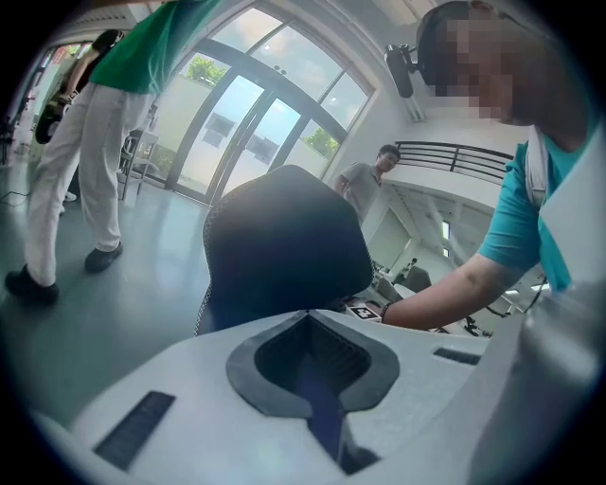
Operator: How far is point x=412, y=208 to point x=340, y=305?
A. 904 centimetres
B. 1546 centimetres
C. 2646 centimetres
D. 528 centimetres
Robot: D. 528 centimetres
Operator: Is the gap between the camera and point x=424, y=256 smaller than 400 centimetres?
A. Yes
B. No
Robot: B. No
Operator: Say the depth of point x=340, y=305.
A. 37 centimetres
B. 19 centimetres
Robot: A. 37 centimetres
